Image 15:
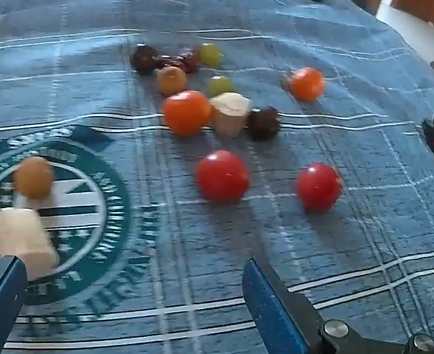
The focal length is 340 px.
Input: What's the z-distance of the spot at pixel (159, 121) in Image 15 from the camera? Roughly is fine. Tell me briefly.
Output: About 0.26 metres.
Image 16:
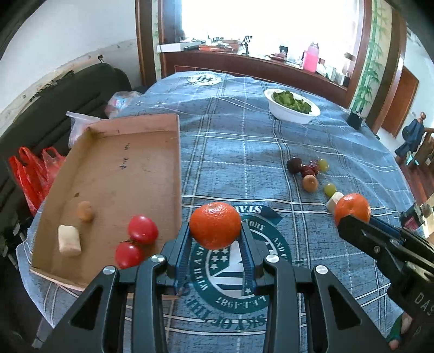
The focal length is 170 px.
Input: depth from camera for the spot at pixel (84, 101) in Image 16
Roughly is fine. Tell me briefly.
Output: Looks like 0.73 metres.
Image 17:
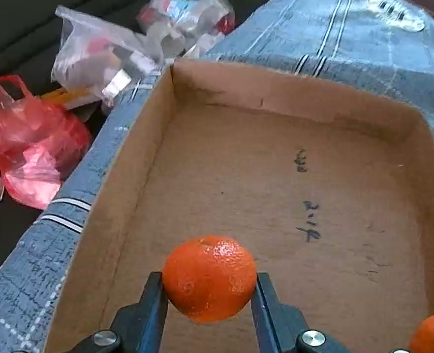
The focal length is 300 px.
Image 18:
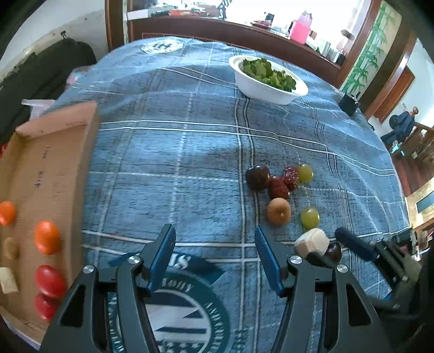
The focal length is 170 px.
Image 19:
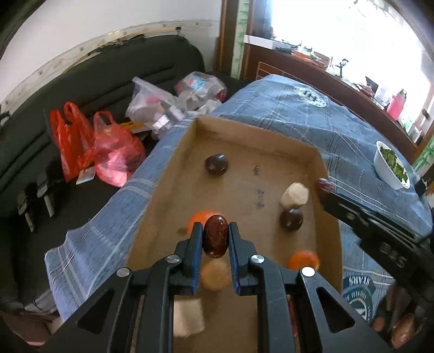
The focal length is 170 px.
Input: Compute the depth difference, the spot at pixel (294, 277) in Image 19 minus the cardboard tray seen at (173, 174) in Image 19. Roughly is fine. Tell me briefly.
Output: Around -0.12 metres, I think.
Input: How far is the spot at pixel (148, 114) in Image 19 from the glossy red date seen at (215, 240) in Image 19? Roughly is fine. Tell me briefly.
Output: Around 0.73 metres, point to point.
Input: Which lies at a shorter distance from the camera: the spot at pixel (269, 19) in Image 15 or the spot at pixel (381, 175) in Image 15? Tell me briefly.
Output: The spot at pixel (381, 175) in Image 15 is closest.
